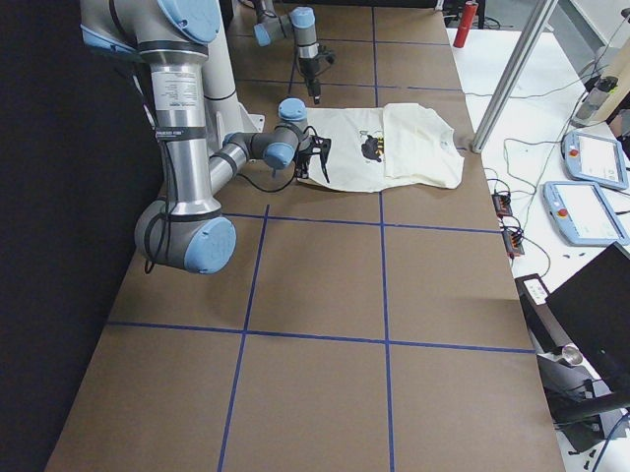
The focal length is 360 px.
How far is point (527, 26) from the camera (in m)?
1.062
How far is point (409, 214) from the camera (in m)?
1.263
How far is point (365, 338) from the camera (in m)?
1.013
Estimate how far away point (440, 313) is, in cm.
105.7
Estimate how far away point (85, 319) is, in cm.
101.8
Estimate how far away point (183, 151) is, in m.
0.654
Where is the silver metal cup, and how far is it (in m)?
(571, 352), 1.067 m
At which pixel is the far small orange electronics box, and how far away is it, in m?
(501, 202), 1.381 m
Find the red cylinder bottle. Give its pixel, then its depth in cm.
(470, 14), 194.6 cm
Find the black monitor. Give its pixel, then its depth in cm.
(593, 306), 86.4 cm
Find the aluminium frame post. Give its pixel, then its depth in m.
(538, 17), 1.020 m
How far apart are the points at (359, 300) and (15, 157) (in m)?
0.889
